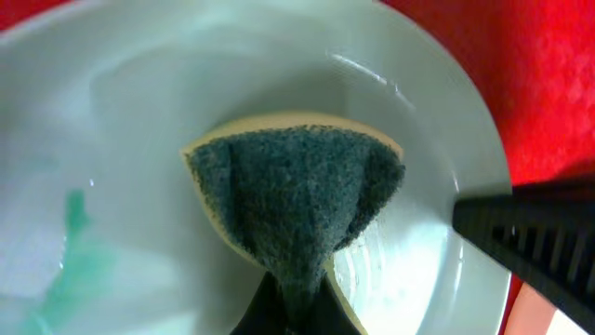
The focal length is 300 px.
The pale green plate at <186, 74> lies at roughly 85mm from the camera.
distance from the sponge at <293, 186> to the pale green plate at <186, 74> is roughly 45mm
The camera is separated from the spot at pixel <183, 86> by 86mm.
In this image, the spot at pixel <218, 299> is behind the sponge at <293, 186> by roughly 24mm.
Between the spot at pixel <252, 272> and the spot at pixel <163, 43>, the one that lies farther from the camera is the spot at pixel <252, 272>.
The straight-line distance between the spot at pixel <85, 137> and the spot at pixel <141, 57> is 25mm.
